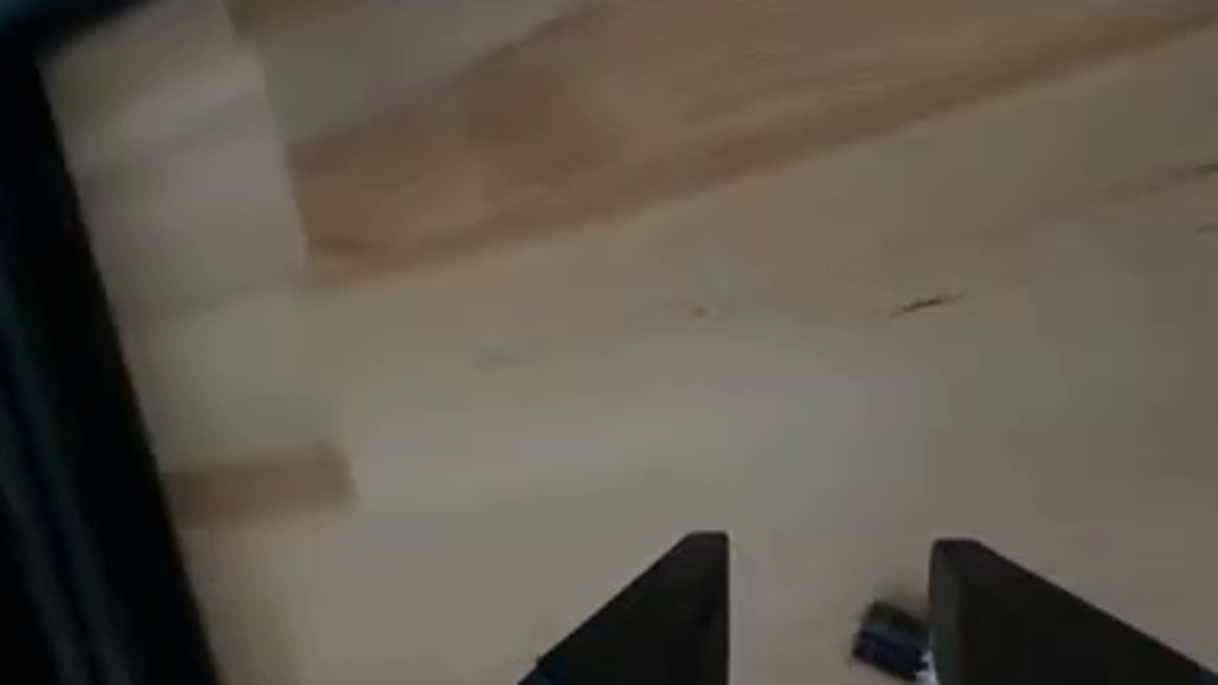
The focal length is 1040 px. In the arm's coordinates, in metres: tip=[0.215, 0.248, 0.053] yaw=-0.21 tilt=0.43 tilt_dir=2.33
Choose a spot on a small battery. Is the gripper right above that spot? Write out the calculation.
Small battery: pixel (891, 638)
Going straight down, the gripper lands at: (925, 482)
Gap right in the image: about -0.006 m
Gap up in the image: about -0.027 m
Image right, in the arm's axes = (cos(yaw), sin(yaw)) = (cos(-0.21), sin(-0.21)) = (0.978, -0.208)
Image up, in the arm's axes = (-sin(yaw), cos(yaw)) = (0.208, 0.978)
Move = gap right * image right + gap up * image up = -0.006 * (0.978, -0.208) + (-0.027) * (0.208, 0.978) = (-0.011, -0.025) m
Goal = tip + move = (0.215, 0.248) + (-0.011, -0.025) = (0.204, 0.223) m
Length of the move = sqrt((-0.011)^2 + (-0.025)^2) = 0.027 m
Lined up (within 0.02 m)? 0.027 >= 0.02, so no
